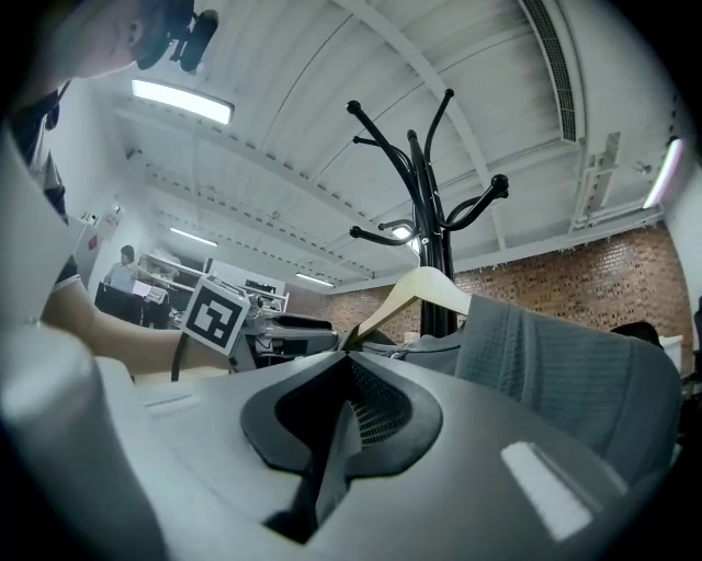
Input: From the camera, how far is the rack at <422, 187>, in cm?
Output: 27 cm
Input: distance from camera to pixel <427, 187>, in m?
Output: 0.27 m
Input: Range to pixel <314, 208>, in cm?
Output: 239 cm
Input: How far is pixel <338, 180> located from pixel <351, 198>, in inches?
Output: 13 in
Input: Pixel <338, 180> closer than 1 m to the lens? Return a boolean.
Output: false
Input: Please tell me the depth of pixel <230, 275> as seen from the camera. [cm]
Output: 440 cm
